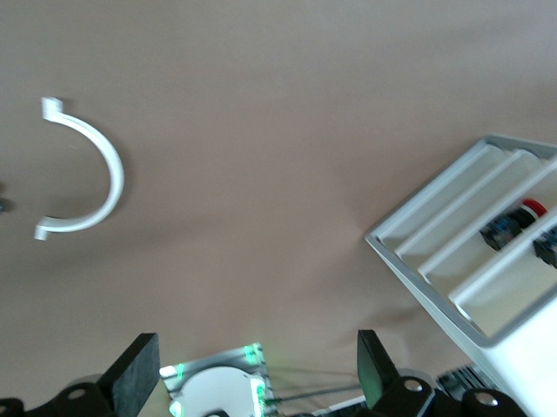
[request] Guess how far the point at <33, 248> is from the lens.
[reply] Depth: 48.7 cm.
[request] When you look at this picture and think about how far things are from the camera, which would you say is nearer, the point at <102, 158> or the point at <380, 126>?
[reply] The point at <102, 158> is nearer.
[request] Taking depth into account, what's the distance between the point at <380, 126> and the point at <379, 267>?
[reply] Around 27.0 cm.
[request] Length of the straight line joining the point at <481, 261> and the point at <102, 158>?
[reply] It's about 53.6 cm.
